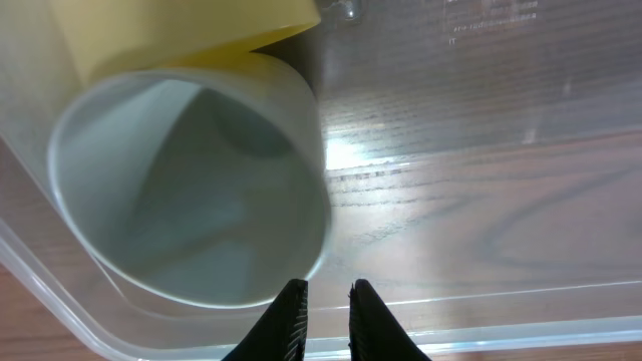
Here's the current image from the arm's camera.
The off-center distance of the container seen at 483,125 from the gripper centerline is 8.0 centimeters to the right.
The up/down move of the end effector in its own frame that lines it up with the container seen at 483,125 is 2.6 centimeters up.
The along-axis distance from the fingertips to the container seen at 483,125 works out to 8.6 centimeters.
